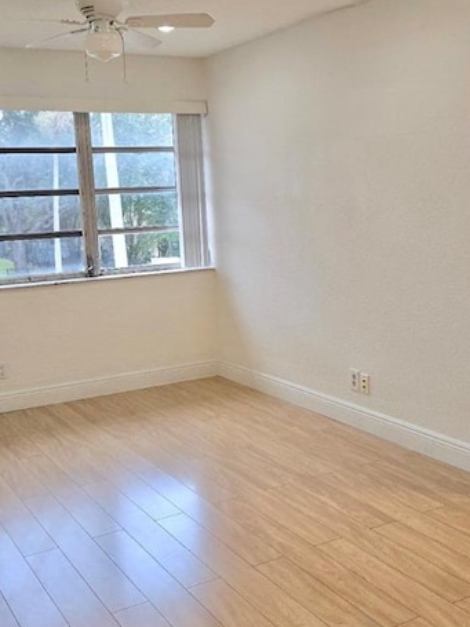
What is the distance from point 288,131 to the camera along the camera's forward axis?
4991mm

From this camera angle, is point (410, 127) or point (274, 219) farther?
point (274, 219)

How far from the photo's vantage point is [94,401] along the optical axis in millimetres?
5622

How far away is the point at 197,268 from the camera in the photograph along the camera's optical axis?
6.11m

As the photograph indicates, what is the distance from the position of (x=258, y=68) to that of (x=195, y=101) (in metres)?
0.83

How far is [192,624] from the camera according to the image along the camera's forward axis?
8.76 ft

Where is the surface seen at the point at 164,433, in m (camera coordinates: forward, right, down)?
(4.81, -0.45, 0.77)

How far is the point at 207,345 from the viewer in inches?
245

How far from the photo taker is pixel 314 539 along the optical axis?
325 centimetres

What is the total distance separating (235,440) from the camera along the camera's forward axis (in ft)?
15.1

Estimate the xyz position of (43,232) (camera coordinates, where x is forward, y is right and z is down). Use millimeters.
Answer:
(5531, -1426, -609)

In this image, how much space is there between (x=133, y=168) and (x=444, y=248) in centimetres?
287

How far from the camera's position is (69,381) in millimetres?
5650

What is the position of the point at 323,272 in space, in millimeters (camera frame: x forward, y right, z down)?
(4841, 581, -273)

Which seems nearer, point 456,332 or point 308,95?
point 456,332

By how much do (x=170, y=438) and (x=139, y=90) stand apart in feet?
8.92

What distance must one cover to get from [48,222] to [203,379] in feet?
5.80

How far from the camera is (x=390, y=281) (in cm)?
426

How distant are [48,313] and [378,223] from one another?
2.58 metres

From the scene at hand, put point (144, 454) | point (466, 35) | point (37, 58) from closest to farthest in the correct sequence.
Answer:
point (466, 35), point (144, 454), point (37, 58)

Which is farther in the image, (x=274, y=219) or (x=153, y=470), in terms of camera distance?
(x=274, y=219)

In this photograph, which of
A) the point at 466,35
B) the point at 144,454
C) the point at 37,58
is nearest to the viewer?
the point at 466,35

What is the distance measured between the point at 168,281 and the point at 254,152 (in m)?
1.28
